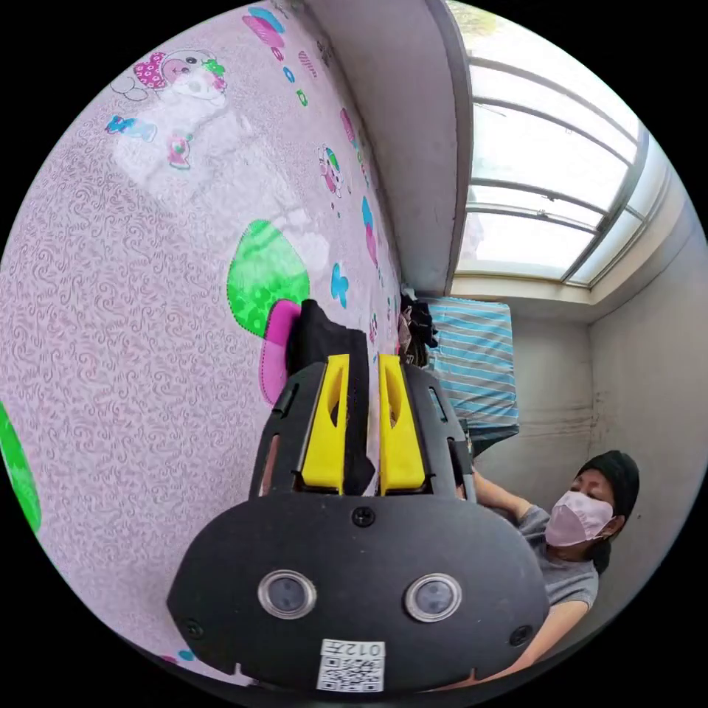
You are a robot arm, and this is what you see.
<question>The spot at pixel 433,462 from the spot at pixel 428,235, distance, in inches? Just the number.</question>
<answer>59.4</answer>
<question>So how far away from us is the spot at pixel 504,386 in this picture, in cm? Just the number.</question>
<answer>151.6</answer>
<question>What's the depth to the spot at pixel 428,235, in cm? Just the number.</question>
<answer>120.8</answer>
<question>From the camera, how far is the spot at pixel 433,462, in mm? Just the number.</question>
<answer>66</answer>
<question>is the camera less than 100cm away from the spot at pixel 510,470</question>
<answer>no</answer>
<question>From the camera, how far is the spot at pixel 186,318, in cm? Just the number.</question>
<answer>11.9</answer>
